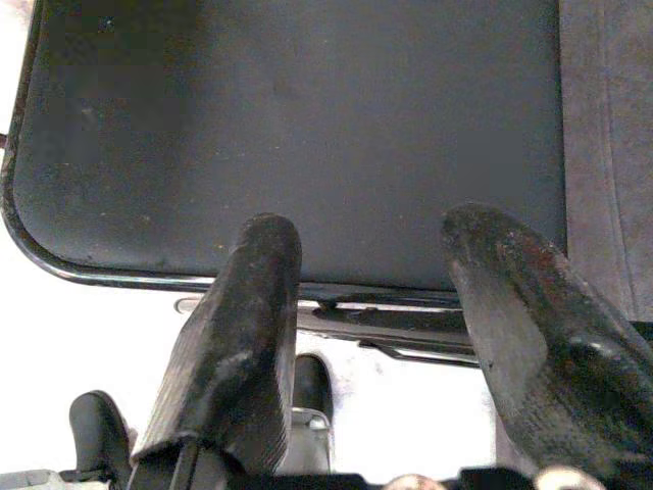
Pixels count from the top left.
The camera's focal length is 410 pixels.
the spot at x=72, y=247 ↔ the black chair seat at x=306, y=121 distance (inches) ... 7.1
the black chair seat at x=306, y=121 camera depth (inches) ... 11.4
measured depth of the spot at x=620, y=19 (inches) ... 13.2
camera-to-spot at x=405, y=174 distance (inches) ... 11.3
